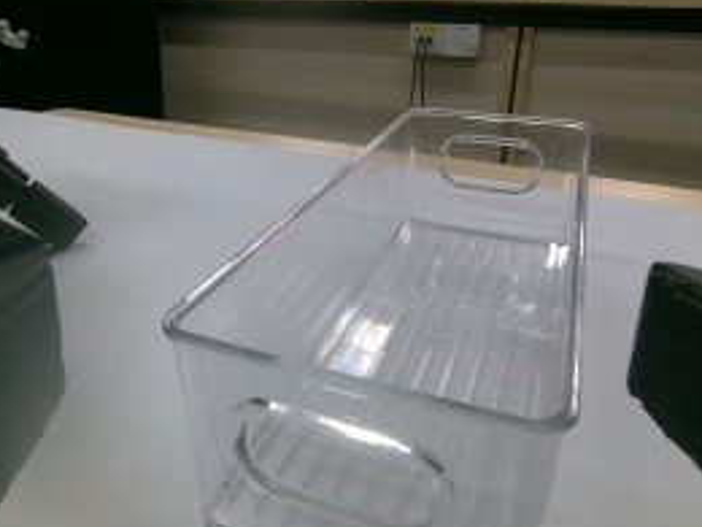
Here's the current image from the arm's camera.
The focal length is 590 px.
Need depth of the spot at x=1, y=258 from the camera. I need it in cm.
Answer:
31.9 cm
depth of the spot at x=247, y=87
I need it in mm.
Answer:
1727 mm
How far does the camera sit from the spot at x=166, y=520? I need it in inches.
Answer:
7.2 in
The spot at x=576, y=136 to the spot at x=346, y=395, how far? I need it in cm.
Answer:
24.7 cm
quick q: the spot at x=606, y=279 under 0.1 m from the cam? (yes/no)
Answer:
no
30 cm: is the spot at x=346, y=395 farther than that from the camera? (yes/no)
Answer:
no
